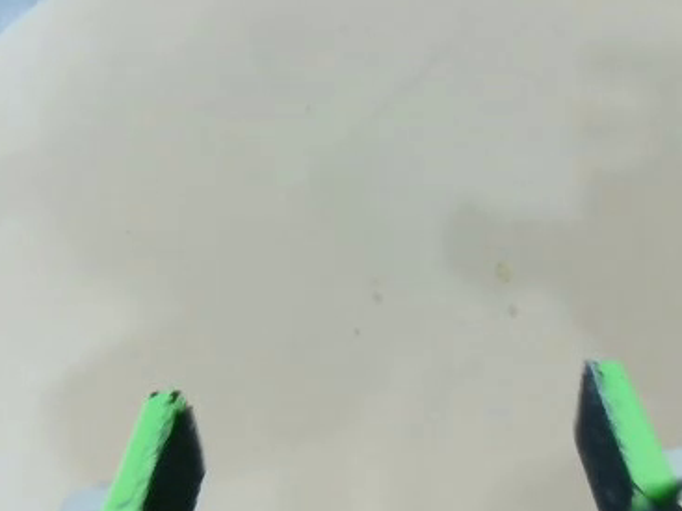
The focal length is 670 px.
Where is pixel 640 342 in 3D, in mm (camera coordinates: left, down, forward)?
(-167, 50, 352)

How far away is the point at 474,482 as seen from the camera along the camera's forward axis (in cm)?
39.5

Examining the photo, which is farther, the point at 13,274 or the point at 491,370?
the point at 13,274

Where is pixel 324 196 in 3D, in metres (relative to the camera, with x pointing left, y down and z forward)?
(0.010, -0.037, 0.418)

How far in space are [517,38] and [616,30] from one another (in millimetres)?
57

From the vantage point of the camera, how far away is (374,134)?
0.402 m

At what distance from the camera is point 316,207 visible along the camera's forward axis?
0.421m

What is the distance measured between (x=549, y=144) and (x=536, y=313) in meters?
0.096

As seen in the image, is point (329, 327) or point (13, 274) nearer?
point (329, 327)

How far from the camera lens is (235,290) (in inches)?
17.61

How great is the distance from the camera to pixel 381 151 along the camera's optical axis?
15.83 inches

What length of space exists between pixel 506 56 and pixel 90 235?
1.080ft

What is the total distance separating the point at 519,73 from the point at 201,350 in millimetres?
278

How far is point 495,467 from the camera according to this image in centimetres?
39.0

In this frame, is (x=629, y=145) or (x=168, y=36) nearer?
(x=629, y=145)

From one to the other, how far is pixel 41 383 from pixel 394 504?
0.313 meters

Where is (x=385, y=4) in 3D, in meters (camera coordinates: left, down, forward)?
(-0.027, -0.153, 0.393)

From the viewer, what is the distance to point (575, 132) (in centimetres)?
35.7

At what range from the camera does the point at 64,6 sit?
49.3cm

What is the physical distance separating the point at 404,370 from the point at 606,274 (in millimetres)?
134

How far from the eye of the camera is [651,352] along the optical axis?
0.350 m
